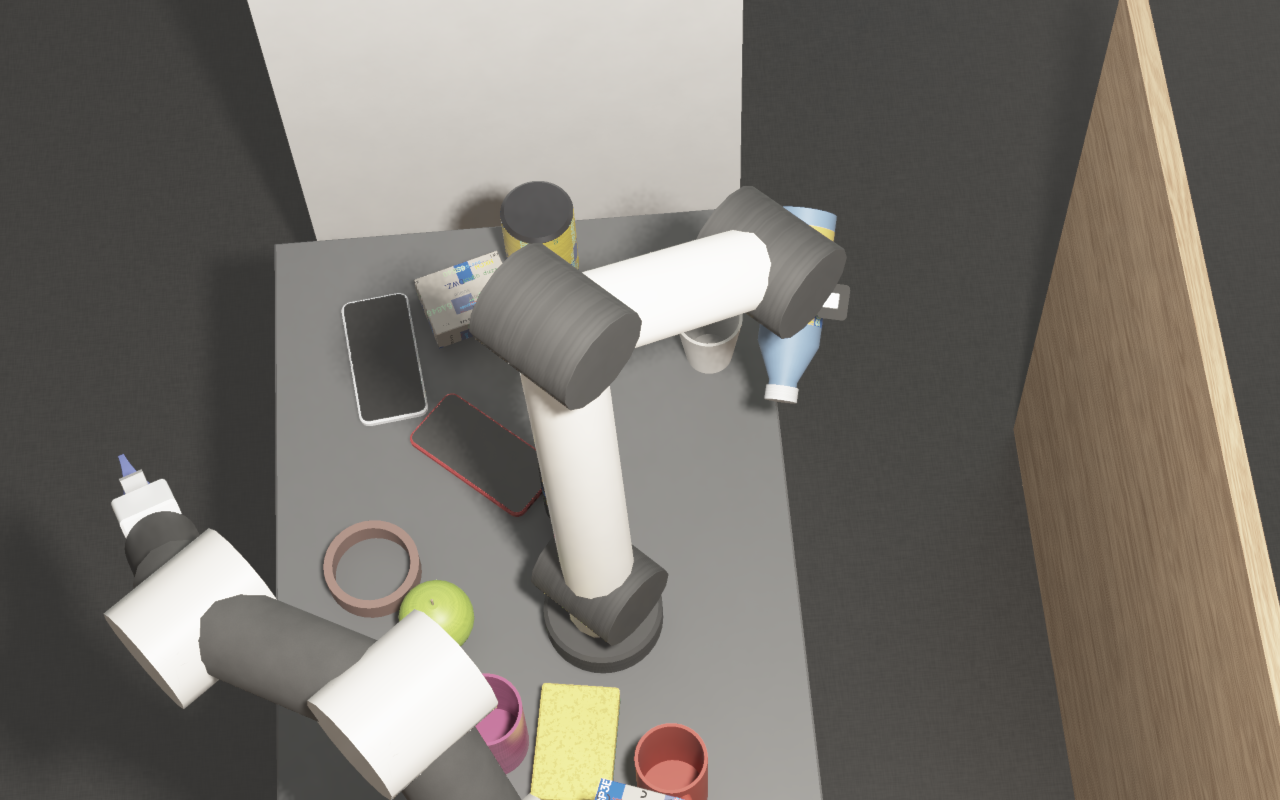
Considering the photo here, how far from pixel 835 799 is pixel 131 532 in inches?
42.96

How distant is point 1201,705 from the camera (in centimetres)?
212.9

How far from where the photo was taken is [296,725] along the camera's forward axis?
2.235m

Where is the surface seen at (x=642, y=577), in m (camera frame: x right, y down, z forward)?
(0.002, 0.161, 2.141)

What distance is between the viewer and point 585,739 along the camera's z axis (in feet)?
7.184

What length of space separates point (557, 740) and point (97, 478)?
1074 mm

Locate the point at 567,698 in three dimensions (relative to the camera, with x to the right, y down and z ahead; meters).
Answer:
(-0.068, 0.279, 2.209)

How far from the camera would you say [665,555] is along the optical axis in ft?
7.561

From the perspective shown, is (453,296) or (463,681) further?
(453,296)

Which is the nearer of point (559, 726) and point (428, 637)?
point (428, 637)

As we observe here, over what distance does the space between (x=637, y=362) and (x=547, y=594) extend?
324 mm

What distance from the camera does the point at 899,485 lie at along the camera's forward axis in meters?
3.001

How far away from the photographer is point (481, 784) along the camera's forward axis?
1.866 m

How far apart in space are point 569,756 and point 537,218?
1.777 feet

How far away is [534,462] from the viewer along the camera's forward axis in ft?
7.698

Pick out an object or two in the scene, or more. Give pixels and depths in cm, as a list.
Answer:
- box (454, 296): 241.3 cm

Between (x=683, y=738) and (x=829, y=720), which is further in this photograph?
(x=829, y=720)

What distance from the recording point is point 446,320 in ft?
7.874
